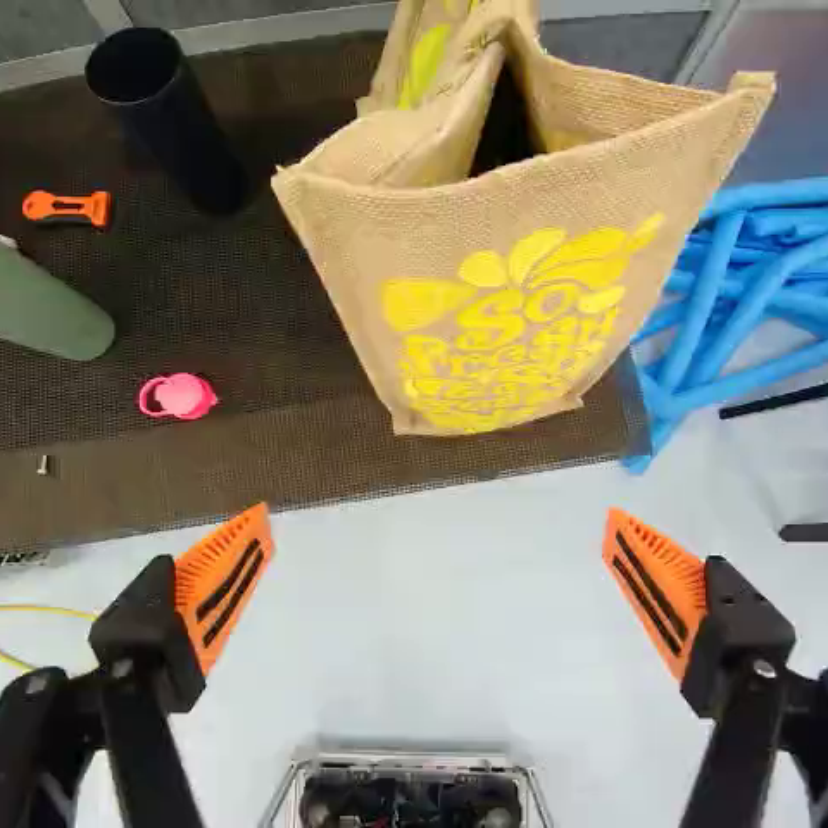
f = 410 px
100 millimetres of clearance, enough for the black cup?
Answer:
Yes
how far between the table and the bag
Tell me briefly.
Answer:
About 494 millimetres apart.
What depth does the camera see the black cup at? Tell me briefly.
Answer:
Somewhere near 362 millimetres.
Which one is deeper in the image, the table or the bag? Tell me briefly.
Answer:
Looks like the table.
